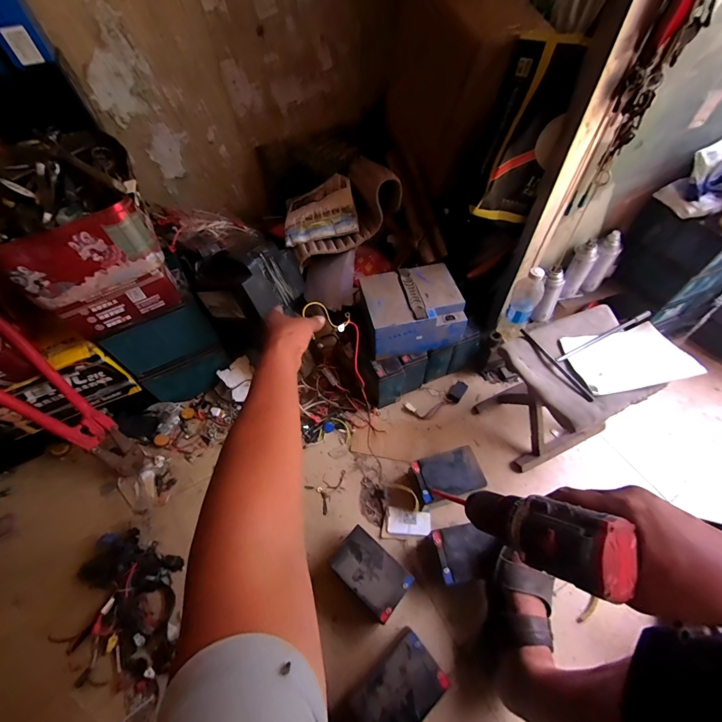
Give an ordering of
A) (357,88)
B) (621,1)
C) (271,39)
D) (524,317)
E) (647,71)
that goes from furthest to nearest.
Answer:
(357,88) > (271,39) > (524,317) > (647,71) > (621,1)

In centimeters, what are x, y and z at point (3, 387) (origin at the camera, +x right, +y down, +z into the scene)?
(-75.1, 5.7, 70.5)

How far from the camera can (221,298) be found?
0.767 meters

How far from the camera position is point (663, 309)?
3.224ft

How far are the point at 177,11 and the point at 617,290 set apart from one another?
141.0 cm

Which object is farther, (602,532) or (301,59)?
(301,59)

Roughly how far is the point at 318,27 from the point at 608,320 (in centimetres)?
117.3

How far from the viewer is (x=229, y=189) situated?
1171 millimetres

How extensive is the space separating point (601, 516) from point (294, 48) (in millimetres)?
1361

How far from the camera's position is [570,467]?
864mm

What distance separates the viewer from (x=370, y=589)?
65.2cm

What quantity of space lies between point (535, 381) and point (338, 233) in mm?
600

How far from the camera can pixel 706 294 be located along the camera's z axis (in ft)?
3.316

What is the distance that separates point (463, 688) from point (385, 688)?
0.176m

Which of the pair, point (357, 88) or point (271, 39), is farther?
point (357, 88)

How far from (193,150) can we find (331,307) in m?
0.683

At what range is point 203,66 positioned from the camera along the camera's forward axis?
3.075ft

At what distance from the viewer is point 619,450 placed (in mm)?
890

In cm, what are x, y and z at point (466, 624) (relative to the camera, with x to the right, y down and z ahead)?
(21.5, 53.5, 68.1)

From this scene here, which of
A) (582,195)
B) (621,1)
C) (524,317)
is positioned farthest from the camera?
(524,317)

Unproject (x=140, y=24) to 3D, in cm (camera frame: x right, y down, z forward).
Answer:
(-54.5, -83.2, 83.1)

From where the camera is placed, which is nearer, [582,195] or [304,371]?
[582,195]

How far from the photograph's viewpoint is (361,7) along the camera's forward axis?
0.997m
